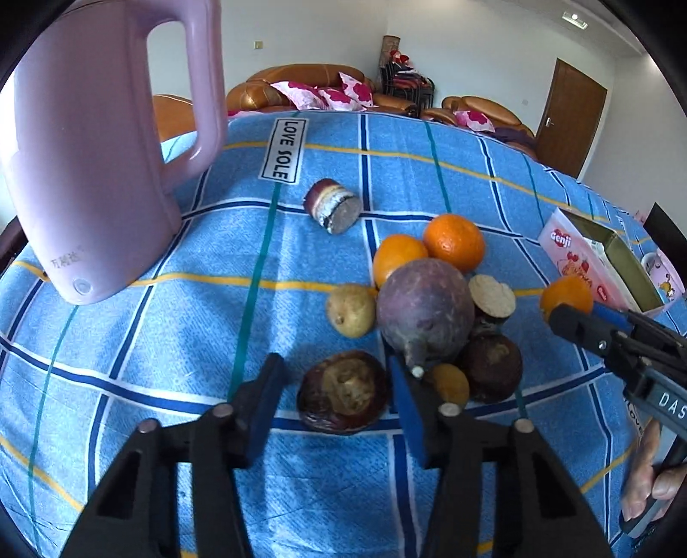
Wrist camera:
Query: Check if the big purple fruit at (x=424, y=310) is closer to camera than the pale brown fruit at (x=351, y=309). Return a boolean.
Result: true
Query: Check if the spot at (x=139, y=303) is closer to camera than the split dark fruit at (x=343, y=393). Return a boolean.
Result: false
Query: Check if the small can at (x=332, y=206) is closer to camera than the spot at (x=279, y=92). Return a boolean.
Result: true
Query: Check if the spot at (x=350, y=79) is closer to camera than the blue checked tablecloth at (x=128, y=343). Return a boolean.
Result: false
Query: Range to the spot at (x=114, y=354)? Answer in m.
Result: approx. 0.111 m
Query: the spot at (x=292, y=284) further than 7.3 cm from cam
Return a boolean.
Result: true
